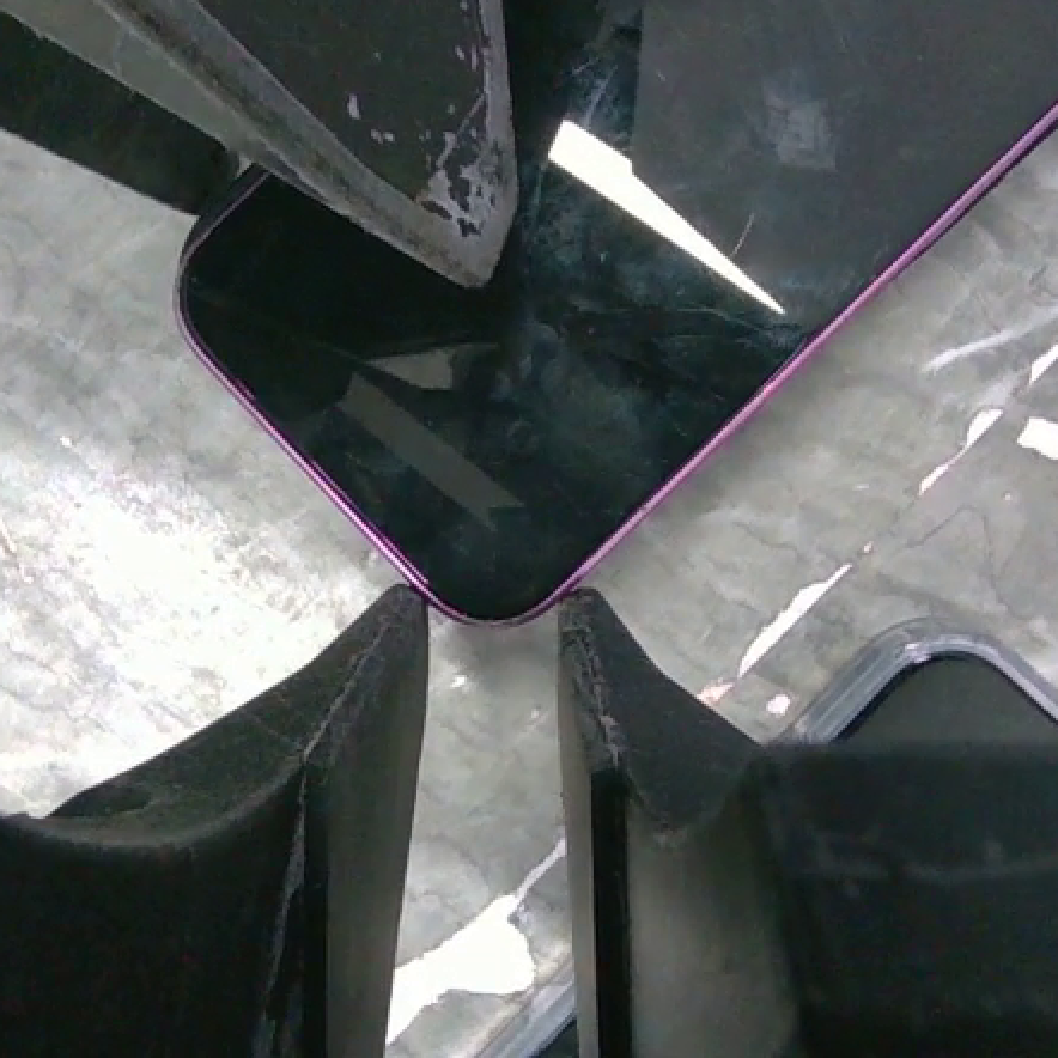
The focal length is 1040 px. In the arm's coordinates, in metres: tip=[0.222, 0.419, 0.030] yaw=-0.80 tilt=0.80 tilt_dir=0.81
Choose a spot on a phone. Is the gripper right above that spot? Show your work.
Phone: pixel (793, 70)
Going straight down, the gripper lands at: (497, 599)
Offset right in the picture ≈ 0.042 m
Offset up in the picture ≈ 0.078 m
Picture right, in the arm's axes = (cos(yaw), sin(yaw)) = (cos(-0.80), sin(-0.80)) = (0.697, -0.717)
Picture up, in the arm's axes = (-sin(yaw), cos(yaw)) = (0.717, 0.697)
Move = offset right × picture right + offset up × picture up = 0.042 × (0.697, -0.717) + 0.078 × (0.717, 0.697) = (0.085, 0.024) m
Goal = tip + move = (0.222, 0.419) + (0.085, 0.024) = (0.307, 0.443) m
Distance to move = √(0.085² + 0.024²) = 0.088 m
Lined up (within 0.02 m)? 0.088 ≥ 0.02, so no
